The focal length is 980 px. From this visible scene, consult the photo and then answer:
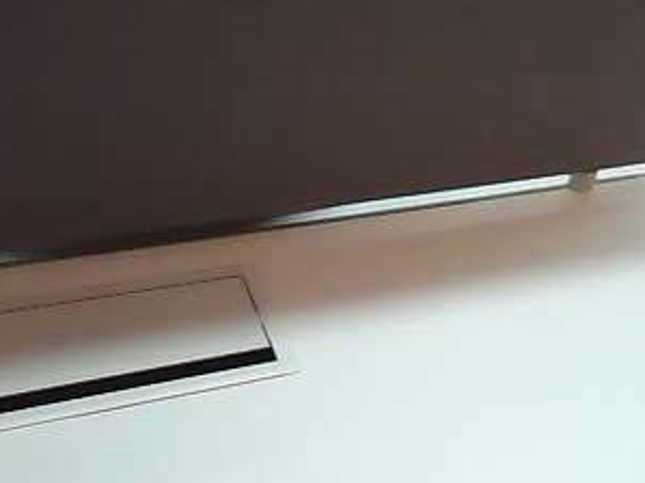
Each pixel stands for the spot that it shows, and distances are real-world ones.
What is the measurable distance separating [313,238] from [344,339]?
12.0cm

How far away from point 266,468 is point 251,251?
0.215 metres

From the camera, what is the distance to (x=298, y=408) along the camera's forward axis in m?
0.646

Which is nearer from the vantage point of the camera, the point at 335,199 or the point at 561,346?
the point at 561,346

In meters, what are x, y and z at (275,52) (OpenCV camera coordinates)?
(-0.029, -0.122, 0.668)

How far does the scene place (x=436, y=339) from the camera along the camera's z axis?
0.703 m

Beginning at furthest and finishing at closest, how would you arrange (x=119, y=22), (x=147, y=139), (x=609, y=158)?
(x=609, y=158) > (x=147, y=139) > (x=119, y=22)

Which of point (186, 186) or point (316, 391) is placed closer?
point (316, 391)

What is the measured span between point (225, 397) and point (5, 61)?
9.40 inches

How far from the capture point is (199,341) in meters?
0.692

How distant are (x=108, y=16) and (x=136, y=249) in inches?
7.99

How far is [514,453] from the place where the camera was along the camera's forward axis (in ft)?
2.034

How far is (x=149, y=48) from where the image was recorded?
2.110ft

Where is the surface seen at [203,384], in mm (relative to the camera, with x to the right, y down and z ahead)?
(-78, 95, 660)

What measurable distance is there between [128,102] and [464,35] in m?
0.231

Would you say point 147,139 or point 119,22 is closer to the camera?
point 119,22

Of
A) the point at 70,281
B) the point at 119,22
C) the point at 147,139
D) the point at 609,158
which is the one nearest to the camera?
the point at 119,22

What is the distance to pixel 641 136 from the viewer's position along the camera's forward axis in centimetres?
82.5

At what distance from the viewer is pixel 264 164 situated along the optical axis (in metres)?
0.731

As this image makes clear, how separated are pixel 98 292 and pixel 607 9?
0.421 m

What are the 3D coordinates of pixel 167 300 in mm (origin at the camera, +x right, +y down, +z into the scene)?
(-110, 44, 726)

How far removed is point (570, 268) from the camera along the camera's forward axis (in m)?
0.778

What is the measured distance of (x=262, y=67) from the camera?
674mm
